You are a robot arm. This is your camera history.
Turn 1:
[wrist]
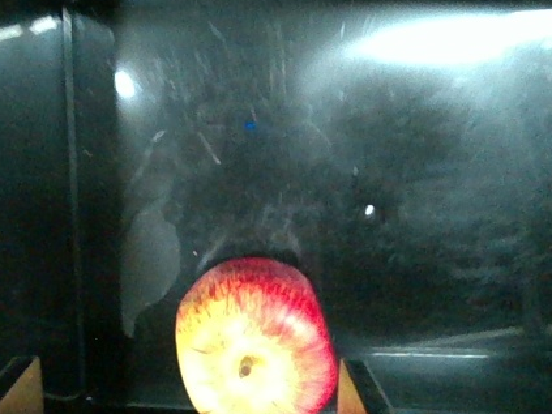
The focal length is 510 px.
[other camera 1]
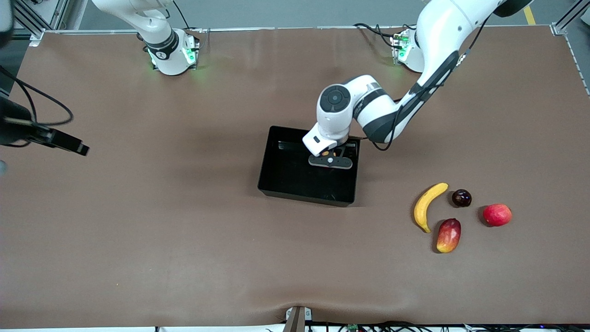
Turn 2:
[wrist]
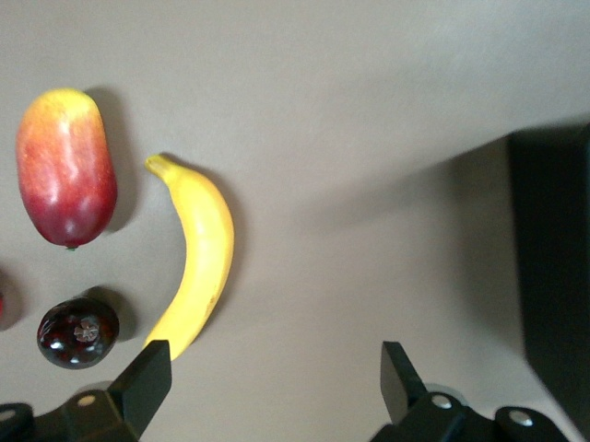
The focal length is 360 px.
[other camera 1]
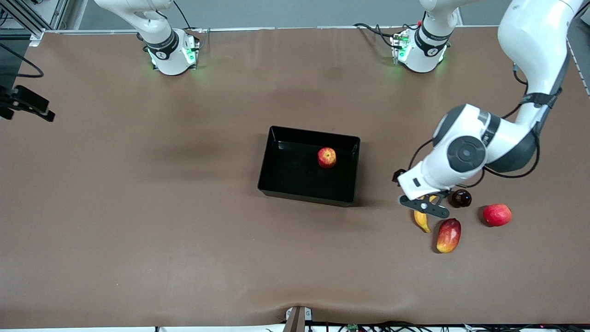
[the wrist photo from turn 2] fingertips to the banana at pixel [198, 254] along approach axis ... 12.3 cm
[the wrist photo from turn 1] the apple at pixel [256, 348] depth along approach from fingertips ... 3.4 cm
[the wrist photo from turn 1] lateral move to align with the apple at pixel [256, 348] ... 2.4 cm to the right
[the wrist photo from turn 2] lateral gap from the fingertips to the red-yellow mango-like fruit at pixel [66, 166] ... 15.6 cm to the left
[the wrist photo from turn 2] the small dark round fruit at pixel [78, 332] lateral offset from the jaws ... 17.3 cm to the left
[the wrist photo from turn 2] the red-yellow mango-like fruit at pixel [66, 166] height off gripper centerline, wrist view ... 9.6 cm up
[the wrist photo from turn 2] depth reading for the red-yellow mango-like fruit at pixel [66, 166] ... 25.5 cm
